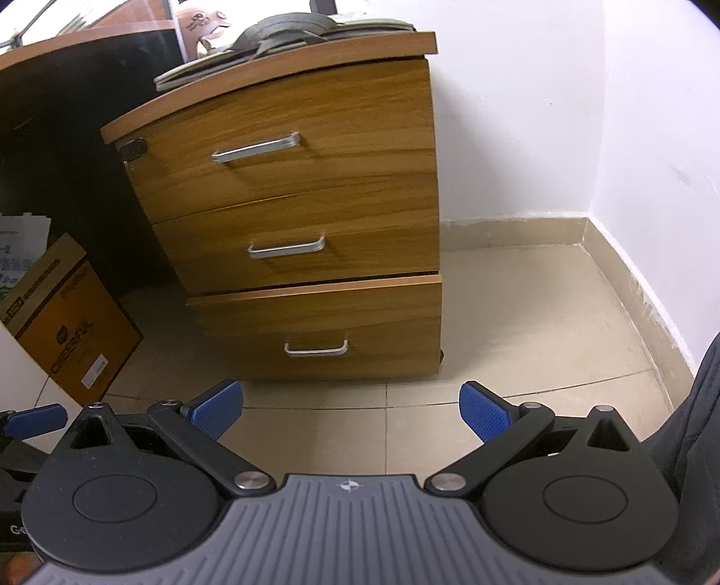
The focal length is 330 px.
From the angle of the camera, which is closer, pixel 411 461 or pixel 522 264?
pixel 411 461

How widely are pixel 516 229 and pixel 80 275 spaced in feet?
3.959

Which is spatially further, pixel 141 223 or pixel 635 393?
pixel 141 223

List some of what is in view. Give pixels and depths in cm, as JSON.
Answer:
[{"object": "wall", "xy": [517, 112], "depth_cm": 65.6}, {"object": "cabinet", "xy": [314, 189], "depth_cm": 38.2}]

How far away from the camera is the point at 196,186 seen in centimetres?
37.1

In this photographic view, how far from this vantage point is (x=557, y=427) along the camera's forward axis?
2.96 inches

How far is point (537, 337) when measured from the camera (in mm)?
669

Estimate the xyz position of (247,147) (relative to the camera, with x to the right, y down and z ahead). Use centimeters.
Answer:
(-12.0, -17.5, 32.4)

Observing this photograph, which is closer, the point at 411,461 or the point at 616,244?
the point at 411,461

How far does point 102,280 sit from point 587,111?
4.499 feet

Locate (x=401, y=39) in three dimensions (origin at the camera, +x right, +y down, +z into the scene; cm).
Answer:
(4.3, -25.2, 23.9)

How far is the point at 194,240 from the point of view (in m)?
0.431

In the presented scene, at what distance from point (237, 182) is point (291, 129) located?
0.099 meters

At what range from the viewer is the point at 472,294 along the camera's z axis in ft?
2.616

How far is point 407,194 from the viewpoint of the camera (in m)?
0.381

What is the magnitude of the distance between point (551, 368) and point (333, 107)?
0.627m

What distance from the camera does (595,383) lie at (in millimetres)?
553

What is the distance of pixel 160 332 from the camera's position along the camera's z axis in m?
0.868
